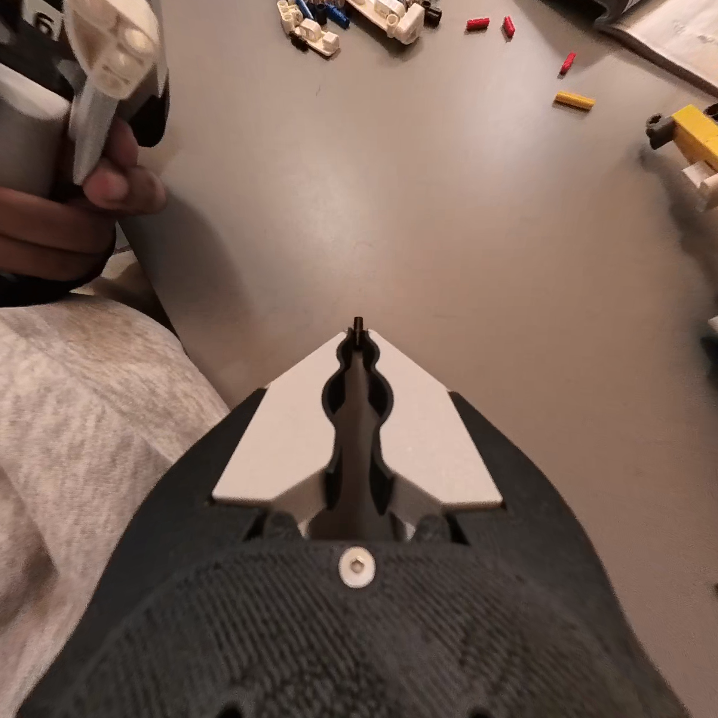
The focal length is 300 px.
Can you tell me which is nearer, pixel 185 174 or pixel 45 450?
pixel 45 450

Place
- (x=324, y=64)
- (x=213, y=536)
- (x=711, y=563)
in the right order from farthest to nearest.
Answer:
(x=324, y=64) > (x=711, y=563) > (x=213, y=536)

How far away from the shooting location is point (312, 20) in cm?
21.3

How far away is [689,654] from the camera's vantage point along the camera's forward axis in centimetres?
11.6

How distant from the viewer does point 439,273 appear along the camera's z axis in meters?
0.166

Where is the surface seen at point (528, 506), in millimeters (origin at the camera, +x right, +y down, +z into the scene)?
(36, 31, 63)

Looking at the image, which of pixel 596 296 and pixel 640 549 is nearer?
pixel 640 549

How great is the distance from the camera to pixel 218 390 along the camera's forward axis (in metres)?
0.153

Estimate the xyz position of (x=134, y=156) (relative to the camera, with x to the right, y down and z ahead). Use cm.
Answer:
(-8.6, -7.7, 11.5)

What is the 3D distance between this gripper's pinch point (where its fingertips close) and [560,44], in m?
0.253

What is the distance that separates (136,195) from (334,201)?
0.100 metres

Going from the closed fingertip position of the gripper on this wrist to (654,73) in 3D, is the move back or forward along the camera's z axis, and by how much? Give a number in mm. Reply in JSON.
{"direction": "forward", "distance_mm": 45}

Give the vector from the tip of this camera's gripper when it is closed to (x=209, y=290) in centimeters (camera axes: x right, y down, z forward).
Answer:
(-8.4, -2.4, 1.6)

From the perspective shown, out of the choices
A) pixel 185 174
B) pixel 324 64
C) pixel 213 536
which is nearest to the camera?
pixel 213 536

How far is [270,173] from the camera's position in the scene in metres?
0.189

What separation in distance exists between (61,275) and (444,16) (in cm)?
30.4

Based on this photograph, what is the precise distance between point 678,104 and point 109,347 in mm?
353

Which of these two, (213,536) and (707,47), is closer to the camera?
(213,536)

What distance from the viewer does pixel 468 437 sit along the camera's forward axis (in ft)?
0.258

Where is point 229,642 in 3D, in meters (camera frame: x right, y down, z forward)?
(-0.018, 0.040, 0.042)

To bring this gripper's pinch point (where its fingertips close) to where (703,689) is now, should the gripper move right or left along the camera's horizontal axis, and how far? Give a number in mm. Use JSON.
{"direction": "right", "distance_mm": 130}

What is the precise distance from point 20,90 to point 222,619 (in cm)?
19.3

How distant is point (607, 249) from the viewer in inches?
6.51

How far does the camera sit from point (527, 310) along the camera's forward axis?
0.519 feet

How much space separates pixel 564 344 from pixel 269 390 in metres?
0.145

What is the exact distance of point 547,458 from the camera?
0.453 ft

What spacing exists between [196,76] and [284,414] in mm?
269
